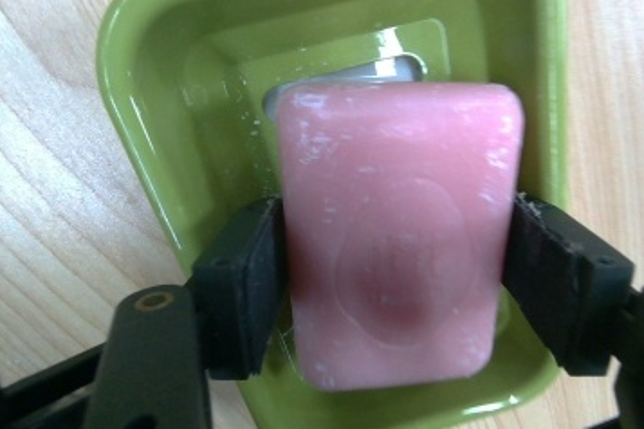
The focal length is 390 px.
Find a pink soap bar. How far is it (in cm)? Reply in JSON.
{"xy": [399, 231], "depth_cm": 7.8}
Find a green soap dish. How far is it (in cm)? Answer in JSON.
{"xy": [143, 112], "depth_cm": 7.3}
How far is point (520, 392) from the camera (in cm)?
11.2
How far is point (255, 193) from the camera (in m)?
0.107
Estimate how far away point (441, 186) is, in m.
0.076
